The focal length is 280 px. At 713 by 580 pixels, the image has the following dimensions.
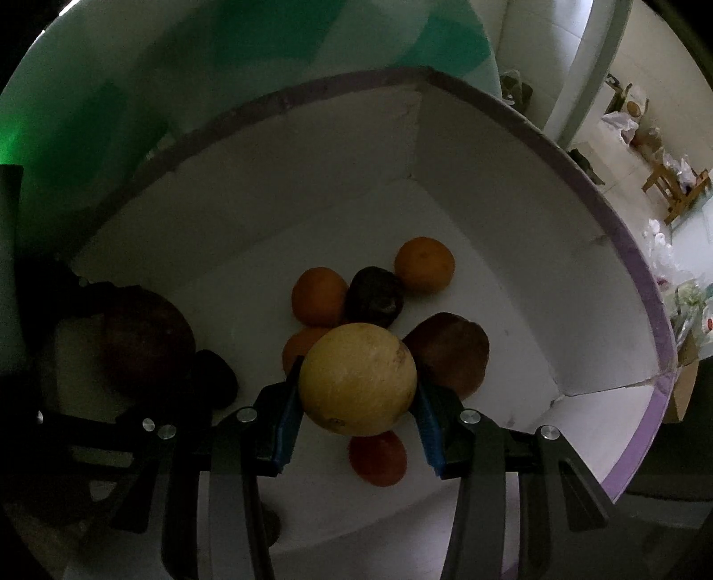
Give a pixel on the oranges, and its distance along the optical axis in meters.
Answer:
(319,296), 0.177 meters

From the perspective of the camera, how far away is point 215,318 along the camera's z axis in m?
0.200

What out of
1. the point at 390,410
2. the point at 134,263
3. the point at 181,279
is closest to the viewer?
the point at 390,410

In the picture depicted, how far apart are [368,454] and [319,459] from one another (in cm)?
4.0

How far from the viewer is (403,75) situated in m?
0.144

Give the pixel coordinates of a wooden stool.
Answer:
(675, 188)

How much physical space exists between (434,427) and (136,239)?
0.722 feet

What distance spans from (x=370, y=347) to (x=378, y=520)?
14.6 centimetres

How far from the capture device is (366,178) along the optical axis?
22.6cm

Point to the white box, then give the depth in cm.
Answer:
(468, 147), 16.4 cm

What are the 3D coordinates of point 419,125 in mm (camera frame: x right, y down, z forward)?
(50, -140, 190)

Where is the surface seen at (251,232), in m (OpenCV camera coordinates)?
(-0.089, -0.053, 0.213)

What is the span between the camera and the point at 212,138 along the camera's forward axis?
0.134 meters

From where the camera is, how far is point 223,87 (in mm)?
108

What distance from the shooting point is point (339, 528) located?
14.2 centimetres

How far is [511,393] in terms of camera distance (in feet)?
0.565

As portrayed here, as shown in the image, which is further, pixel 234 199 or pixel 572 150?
pixel 572 150

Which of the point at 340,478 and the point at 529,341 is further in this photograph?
the point at 529,341

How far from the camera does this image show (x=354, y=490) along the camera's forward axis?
154 mm

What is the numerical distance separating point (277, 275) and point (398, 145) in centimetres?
14.8
